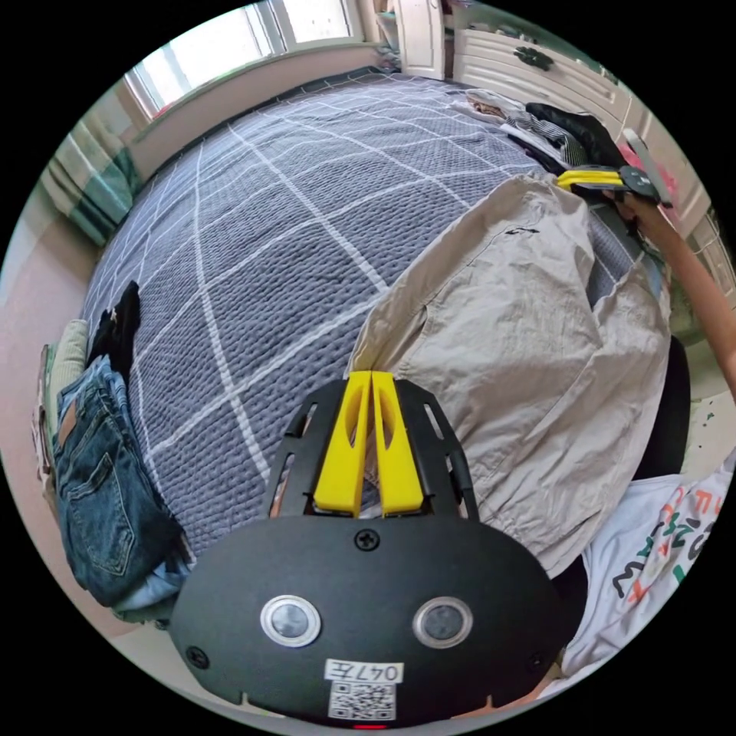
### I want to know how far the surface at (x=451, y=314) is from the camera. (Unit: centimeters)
17.9

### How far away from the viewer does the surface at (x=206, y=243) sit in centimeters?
23.7

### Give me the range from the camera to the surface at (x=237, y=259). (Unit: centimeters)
22.1

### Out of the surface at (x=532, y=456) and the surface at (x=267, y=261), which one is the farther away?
surface at (x=267, y=261)

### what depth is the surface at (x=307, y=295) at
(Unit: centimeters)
19.9

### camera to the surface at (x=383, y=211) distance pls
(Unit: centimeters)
22.5

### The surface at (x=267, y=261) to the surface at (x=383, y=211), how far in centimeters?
15.4

